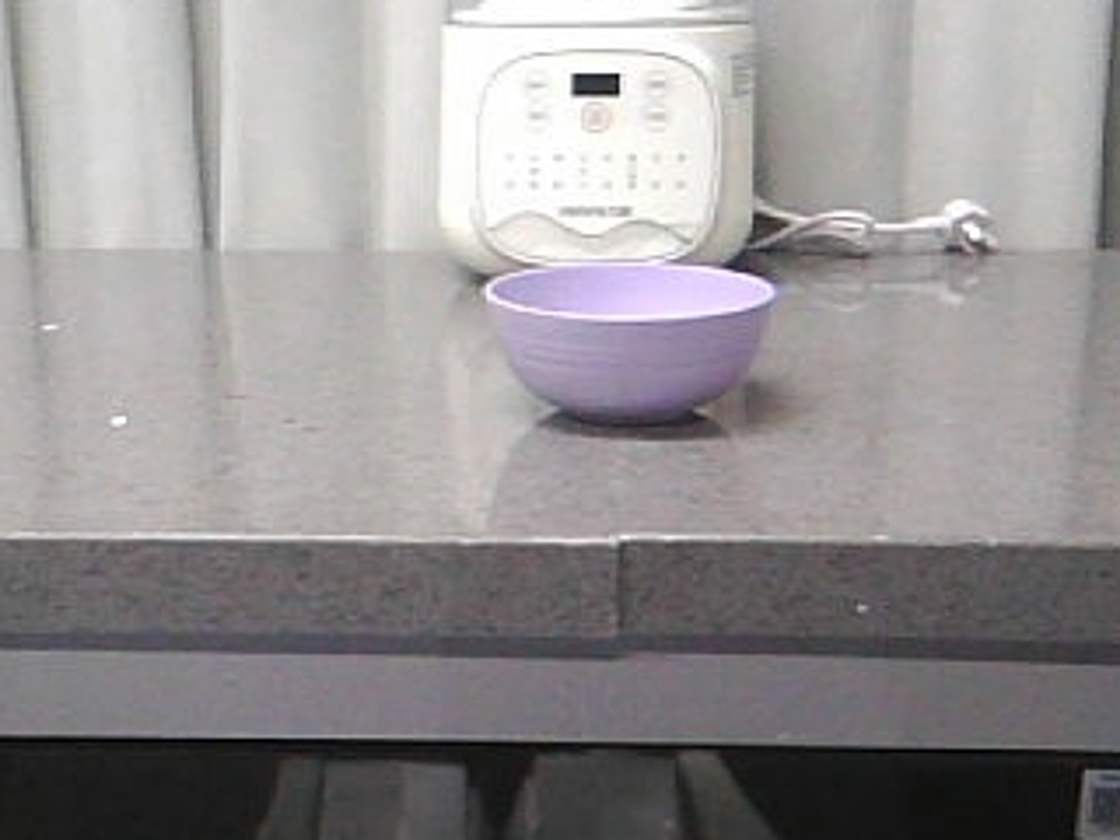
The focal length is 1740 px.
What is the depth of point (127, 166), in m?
1.280
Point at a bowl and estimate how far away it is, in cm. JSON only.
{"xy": [617, 341], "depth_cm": 74.7}
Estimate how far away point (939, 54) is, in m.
1.233
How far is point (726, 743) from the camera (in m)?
0.674
